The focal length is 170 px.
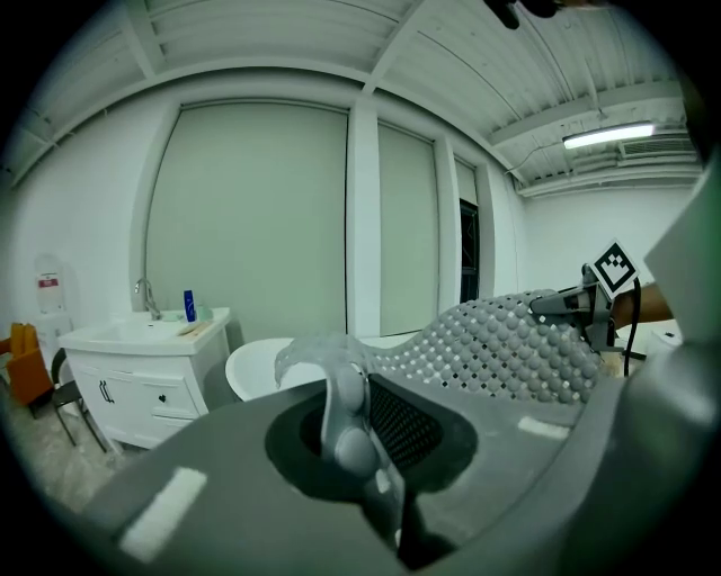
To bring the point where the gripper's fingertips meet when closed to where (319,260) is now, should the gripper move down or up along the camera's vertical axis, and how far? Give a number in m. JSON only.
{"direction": "up", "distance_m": 0.256}

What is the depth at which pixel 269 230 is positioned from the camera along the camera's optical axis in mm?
1015

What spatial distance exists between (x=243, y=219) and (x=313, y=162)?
0.650m

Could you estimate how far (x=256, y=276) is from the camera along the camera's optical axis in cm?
101.1

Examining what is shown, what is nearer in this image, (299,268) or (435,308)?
(299,268)

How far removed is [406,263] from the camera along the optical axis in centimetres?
142.1

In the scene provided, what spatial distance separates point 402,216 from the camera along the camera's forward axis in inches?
53.72

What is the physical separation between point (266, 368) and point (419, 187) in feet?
5.949

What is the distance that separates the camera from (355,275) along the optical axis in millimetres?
1144

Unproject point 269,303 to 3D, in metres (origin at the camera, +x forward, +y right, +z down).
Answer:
(1.061, -0.625, 0.096)

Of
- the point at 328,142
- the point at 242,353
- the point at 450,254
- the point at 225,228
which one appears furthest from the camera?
the point at 450,254

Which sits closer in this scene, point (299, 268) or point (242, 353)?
point (242, 353)

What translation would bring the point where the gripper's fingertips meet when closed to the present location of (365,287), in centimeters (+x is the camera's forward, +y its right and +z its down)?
(106.8, 1.2, -6.4)

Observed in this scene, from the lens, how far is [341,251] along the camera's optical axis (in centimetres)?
123.0

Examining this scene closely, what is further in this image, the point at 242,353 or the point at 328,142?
the point at 328,142

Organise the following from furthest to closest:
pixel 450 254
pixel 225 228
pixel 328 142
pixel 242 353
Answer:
pixel 450 254, pixel 328 142, pixel 225 228, pixel 242 353

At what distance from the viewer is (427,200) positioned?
1.450 m

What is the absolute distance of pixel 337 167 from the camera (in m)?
1.134

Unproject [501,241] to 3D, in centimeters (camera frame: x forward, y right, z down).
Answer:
(166.2, 165.9, -57.2)

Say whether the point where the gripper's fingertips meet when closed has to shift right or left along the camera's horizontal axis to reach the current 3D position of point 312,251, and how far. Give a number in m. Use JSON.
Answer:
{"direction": "left", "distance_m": 0.358}

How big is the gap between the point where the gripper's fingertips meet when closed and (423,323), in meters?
1.588

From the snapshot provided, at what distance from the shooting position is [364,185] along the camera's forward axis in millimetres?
1105

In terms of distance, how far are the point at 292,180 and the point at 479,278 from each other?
7.073 ft

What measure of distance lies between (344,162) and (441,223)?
3.386 ft

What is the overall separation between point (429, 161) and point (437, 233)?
30.20 inches

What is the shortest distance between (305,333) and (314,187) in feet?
3.490

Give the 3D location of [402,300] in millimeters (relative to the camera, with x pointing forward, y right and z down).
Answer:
(1445, 346, 104)
